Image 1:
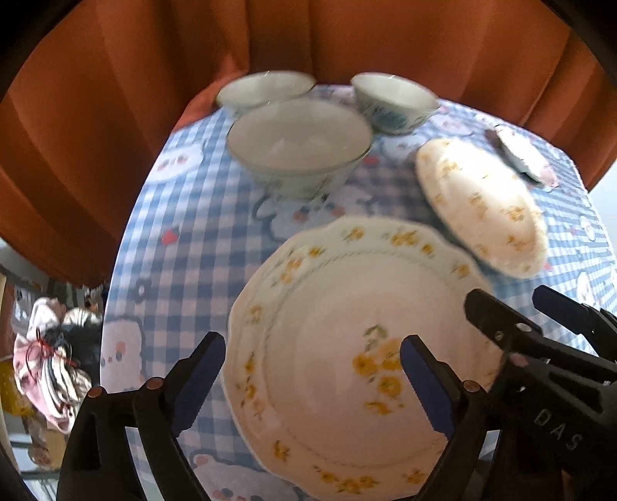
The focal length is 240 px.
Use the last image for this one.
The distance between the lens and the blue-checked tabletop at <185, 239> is 21.3 cm.
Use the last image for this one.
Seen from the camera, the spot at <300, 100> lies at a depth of 20.1 cm.
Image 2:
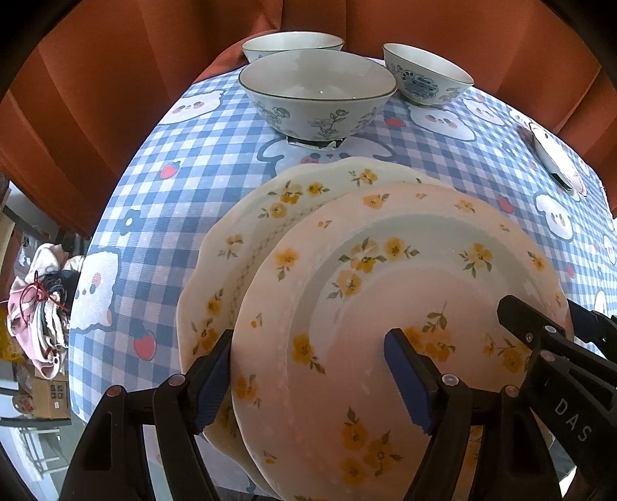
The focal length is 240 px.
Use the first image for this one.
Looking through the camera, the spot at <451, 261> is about 16.5 cm away.
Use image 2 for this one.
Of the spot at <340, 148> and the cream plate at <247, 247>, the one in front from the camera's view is the cream plate at <247, 247>.
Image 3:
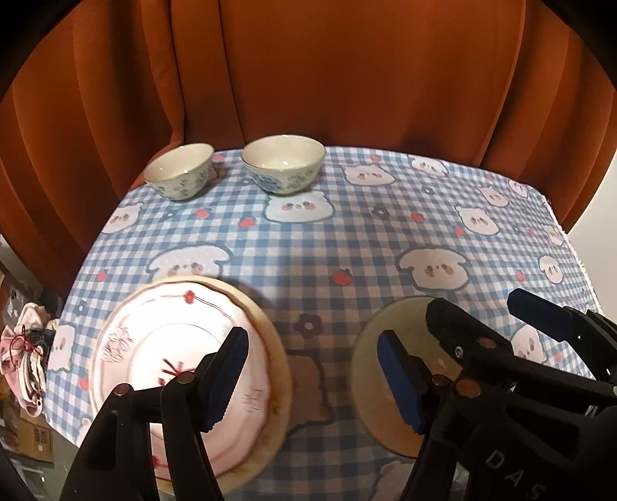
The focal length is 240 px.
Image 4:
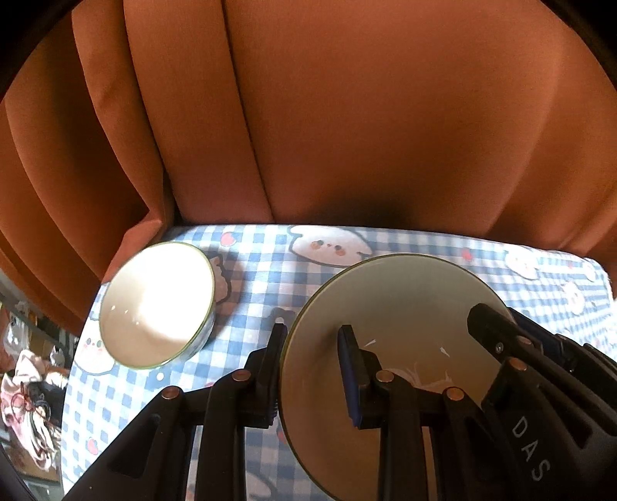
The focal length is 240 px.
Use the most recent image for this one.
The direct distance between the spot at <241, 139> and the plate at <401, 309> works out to 20.6 cm.
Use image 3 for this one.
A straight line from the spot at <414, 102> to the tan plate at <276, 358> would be 52.7 cm long.
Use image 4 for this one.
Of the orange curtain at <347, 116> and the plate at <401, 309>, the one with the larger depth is the orange curtain.
